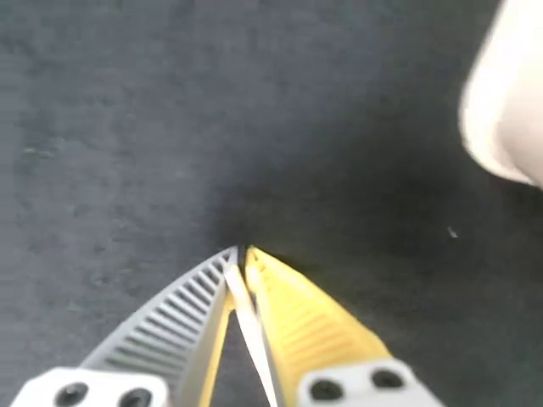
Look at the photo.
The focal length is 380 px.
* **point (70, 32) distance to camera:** 3.6 inches.
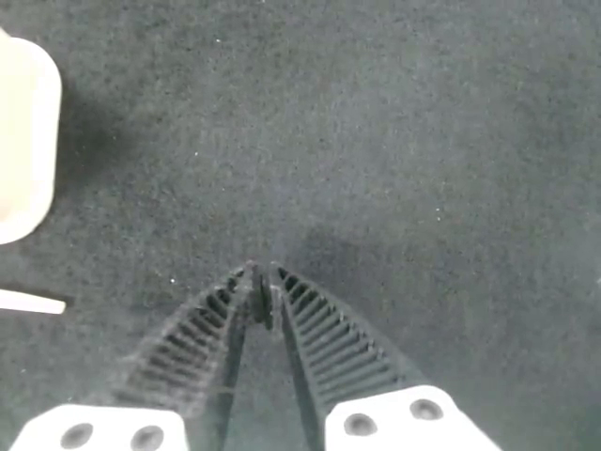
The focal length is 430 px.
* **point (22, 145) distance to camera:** 5.6 inches.
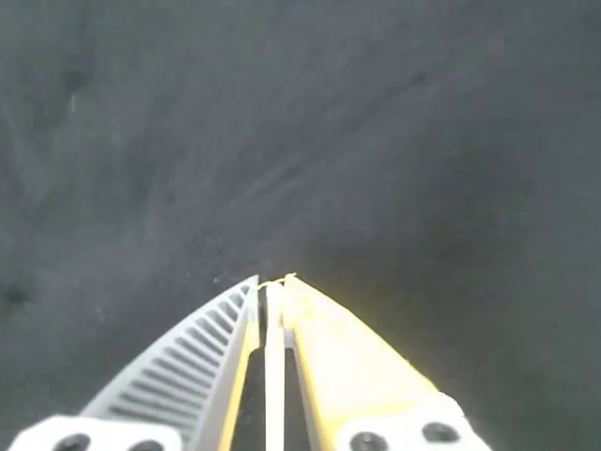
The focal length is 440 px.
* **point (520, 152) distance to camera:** 8.0 inches.
